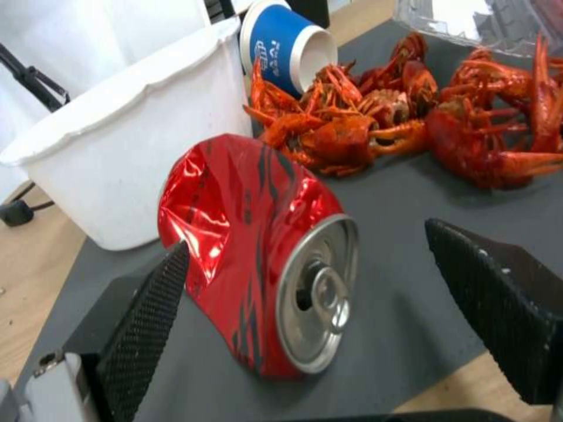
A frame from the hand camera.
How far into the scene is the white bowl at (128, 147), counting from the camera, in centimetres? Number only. 19.8
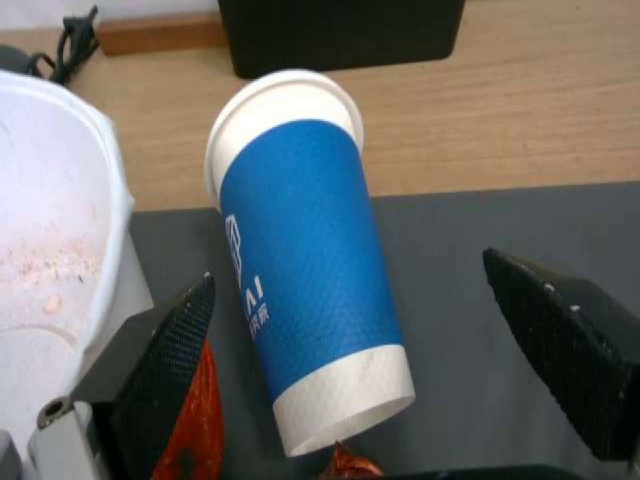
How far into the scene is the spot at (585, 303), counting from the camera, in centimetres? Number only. 8.0
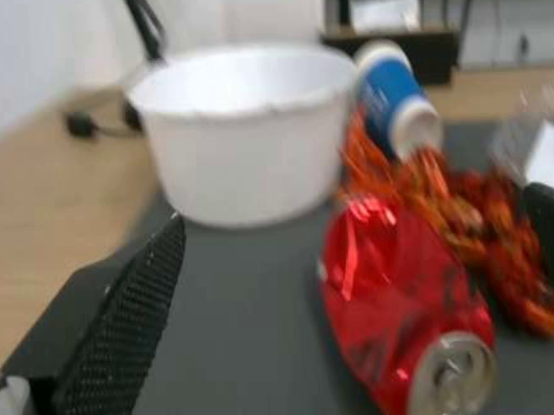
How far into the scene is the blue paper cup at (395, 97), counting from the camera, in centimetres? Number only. 44.0
